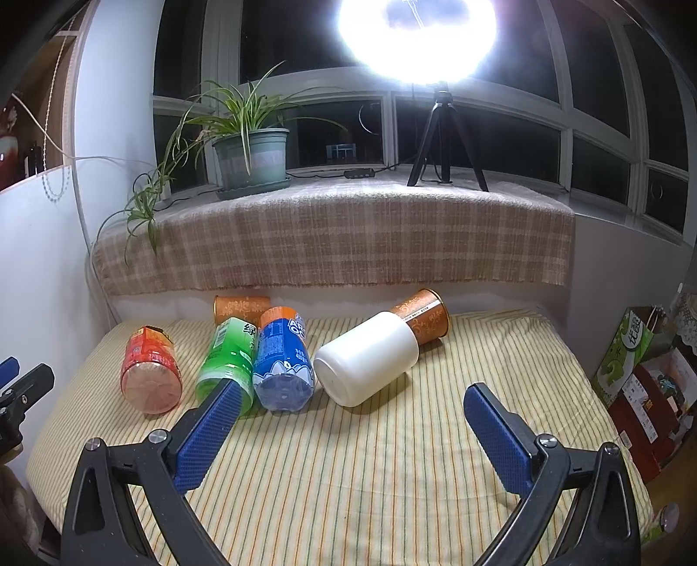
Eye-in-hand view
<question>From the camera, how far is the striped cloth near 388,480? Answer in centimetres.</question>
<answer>From the viewpoint of this photo, the striped cloth near 388,480 is 20.1 centimetres away.</answer>
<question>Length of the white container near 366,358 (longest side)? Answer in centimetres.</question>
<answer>The overall length of the white container near 366,358 works out to 11.3 centimetres.</answer>
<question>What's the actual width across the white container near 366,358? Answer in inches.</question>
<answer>The span of the white container near 366,358 from edge to edge is 2.7 inches.</answer>
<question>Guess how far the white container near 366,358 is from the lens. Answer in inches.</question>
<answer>The white container near 366,358 lies at roughly 10.2 inches from the camera.</answer>
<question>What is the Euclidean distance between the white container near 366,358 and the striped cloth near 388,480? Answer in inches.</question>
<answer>The distance of the white container near 366,358 from the striped cloth near 388,480 is about 4.8 inches.</answer>
